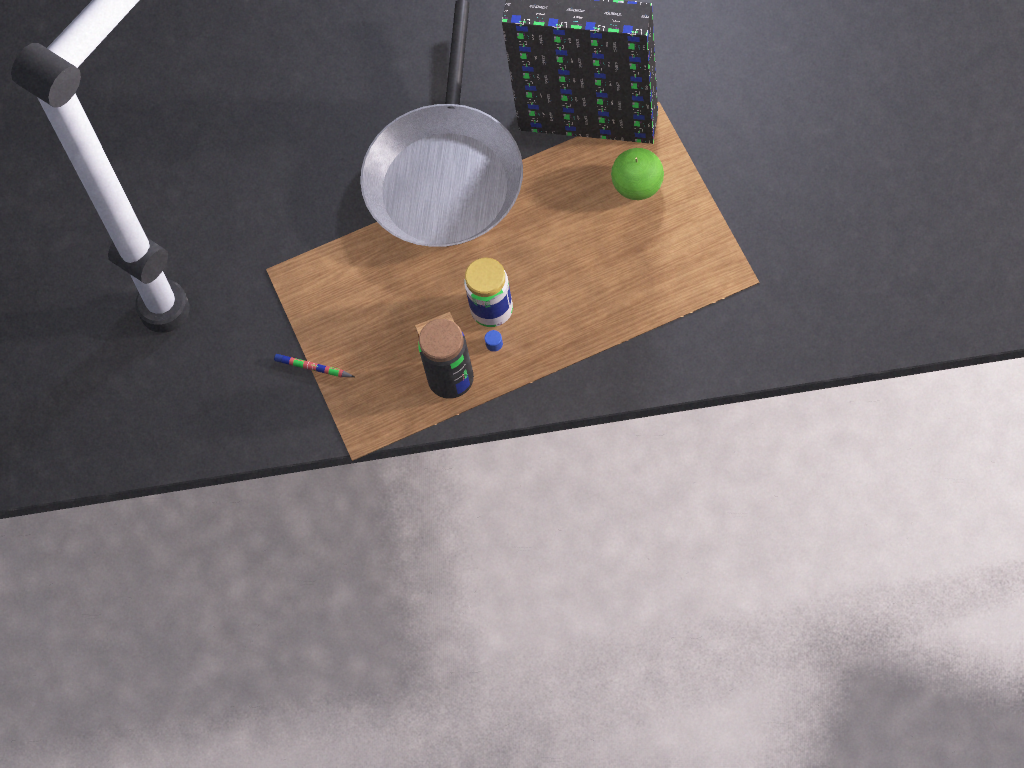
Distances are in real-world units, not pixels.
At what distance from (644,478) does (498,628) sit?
380 millimetres

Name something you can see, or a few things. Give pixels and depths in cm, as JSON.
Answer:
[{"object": "jar", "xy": [488, 292], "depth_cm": 333.1}, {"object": "marker", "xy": [311, 366], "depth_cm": 341.6}]

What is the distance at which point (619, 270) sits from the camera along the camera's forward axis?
3.450m

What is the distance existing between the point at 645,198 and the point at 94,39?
2.932 feet

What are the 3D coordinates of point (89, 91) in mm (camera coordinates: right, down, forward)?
(-649, -449, 3658)

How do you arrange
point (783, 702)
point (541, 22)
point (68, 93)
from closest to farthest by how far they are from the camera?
1. point (68, 93)
2. point (541, 22)
3. point (783, 702)

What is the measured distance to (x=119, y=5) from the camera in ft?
9.847

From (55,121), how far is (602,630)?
1.597 metres

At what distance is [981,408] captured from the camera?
427.4 cm

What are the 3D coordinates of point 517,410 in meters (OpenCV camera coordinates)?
(0.008, 0.038, 3.374)

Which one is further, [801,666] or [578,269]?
[801,666]

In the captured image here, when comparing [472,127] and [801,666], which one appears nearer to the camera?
[472,127]

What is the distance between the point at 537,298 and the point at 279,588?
3.413 ft

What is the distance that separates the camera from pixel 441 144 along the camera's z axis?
355.9cm

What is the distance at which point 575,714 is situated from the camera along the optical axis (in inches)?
161.45

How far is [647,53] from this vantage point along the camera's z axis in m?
3.308

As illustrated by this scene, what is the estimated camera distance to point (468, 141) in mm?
3557

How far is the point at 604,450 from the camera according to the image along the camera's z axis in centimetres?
430.1
